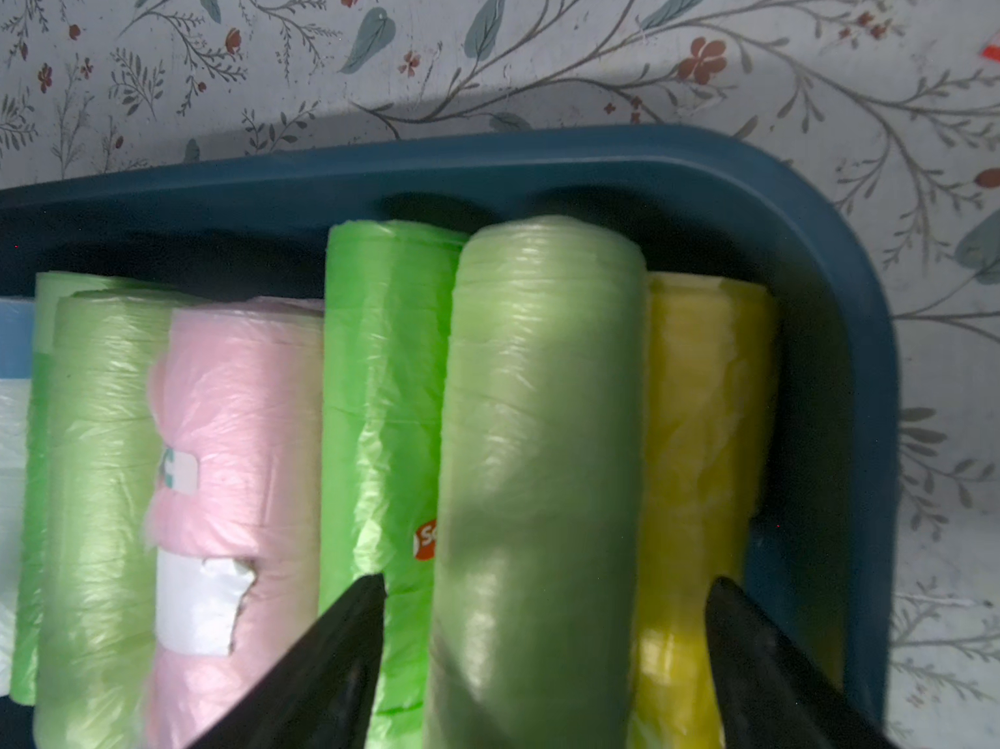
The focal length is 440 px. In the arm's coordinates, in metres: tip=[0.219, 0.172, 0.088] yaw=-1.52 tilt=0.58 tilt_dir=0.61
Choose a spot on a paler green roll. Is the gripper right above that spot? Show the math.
Paler green roll: pixel (538, 513)
Spot straight below the gripper: (550, 603)
Offset right in the picture ≈ 0.001 m
Offset up in the picture ≈ 0.021 m
Picture right, in the arm's axes = (cos(yaw), sin(yaw)) = (cos(-1.52), sin(-1.52)) = (0.051, -0.999)
Picture up, in the arm's axes = (-sin(yaw), cos(yaw)) = (0.999, 0.051)
Move = offset right × picture right + offset up × picture up = 0.001 × (0.051, -0.999) + 0.021 × (0.999, 0.051) = (0.021, 0.000) m
New position = tip + move = (0.219, 0.172) + (0.021, 0.000) = (0.240, 0.172) m
Distance to move = √(0.021² + 0.000²) = 0.021 m
Lined up (within 0.02 m)? 0.021 ≥ 0.02, so no
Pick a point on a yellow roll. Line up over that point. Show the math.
Yellow roll: pixel (712, 318)
Spot straight below the gripper: (550, 603)
Offset right in the picture ≈ 0.033 m
Offset up in the picture ≈ 0.059 m
Picture right, in the arm's axes = (cos(yaw), sin(yaw)) = (cos(-1.52), sin(-1.52)) = (0.051, -0.999)
Picture up, in the arm's axes = (-sin(yaw), cos(yaw)) = (0.999, 0.051)
Move = offset right × picture right + offset up × picture up = 0.033 × (0.051, -0.999) + 0.059 × (0.999, 0.051) = (0.061, -0.030) m
New position = tip + move = (0.219, 0.172) + (0.061, -0.030) = (0.280, 0.142) m
Distance to move = √(0.061² + (-0.030)²) = 0.068 m
Lined up to begin with (within 0.02 m)? 0.068 ≥ 0.02, so no
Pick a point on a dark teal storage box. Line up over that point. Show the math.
Dark teal storage box: pixel (221, 228)
Spot straight below the gripper: (550, 603)
Offset right in the picture ≈ -0.150 m
Offset up in the picture ≈ 0.099 m
Picture right, in the arm's axes = (cos(yaw), sin(yaw)) = (cos(-1.52), sin(-1.52)) = (0.051, -0.999)
Picture up, in the arm's axes = (-sin(yaw), cos(yaw)) = (0.999, 0.051)
Move = offset right × picture right + offset up × picture up = -0.150 × (0.051, -0.999) + 0.099 × (0.999, 0.051) = (0.091, 0.155) m
New position = tip + move = (0.219, 0.172) + (0.091, 0.155) = (0.310, 0.327) m
Distance to move = √(0.091² + 0.155²) = 0.180 m
Lined up to begin with (within 0.02 m)? 0.180 ≥ 0.02, so no
